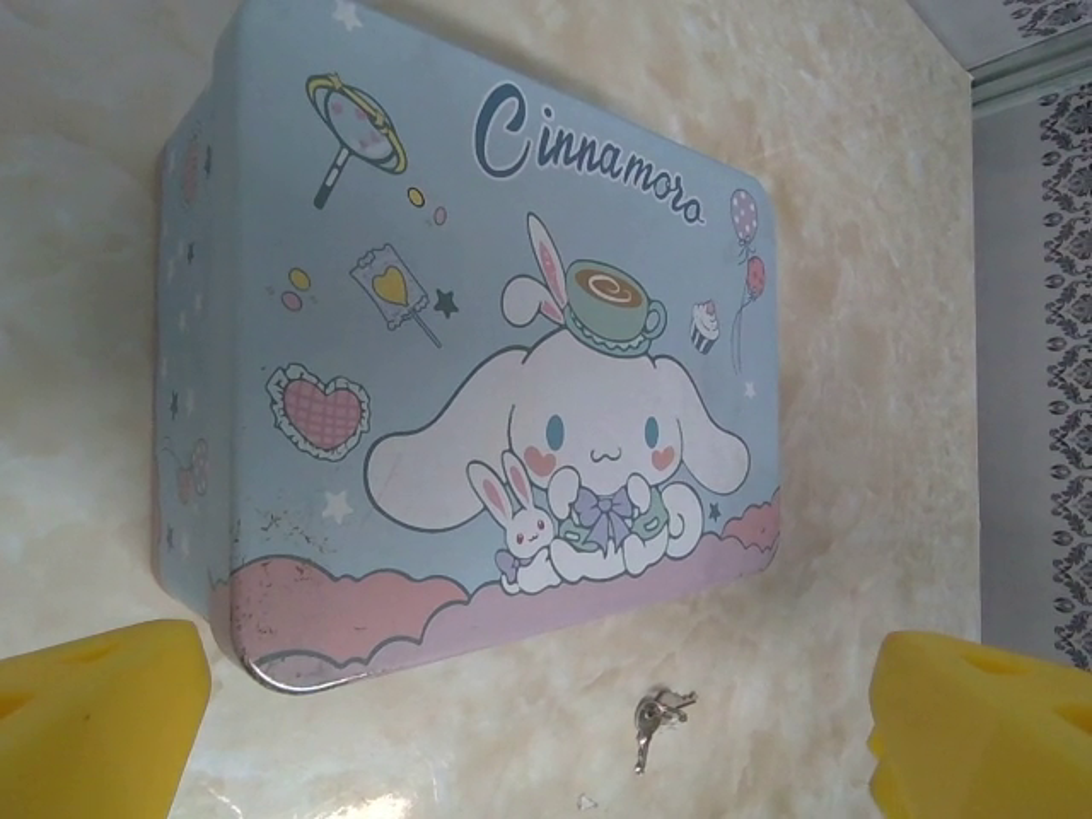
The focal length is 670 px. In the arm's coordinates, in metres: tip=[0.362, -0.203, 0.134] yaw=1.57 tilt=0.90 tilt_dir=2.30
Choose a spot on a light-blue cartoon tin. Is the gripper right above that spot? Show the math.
Light-blue cartoon tin: at (512, 340)
Going straight down, the gripper lands at: (377, 612)
Error right in the picture ~ 0.031 m
Error up in the picture ~ 0.056 m
Picture right, in the arm's axes = (cos(yaw), sin(yaw)) = (cos(1.57), sin(1.57)) = (0.001, 1.000)
Picture up, in the arm's axes = (-sin(yaw), cos(yaw)) = (-1.000, 0.001)
Move = error right * picture right + error up * picture up = 0.031 * (0.001, 1.000) + 0.056 * (-1.000, 0.001) = (-0.056, 0.031) m
Goal = tip + move = (0.362, -0.203) + (-0.056, 0.031) = (0.306, -0.172) m
Distance to move = sqrt((-0.056)**2 + 0.031**2) = 0.064 m
Lined up (within 0.02 m)? 0.064 >= 0.02, so no
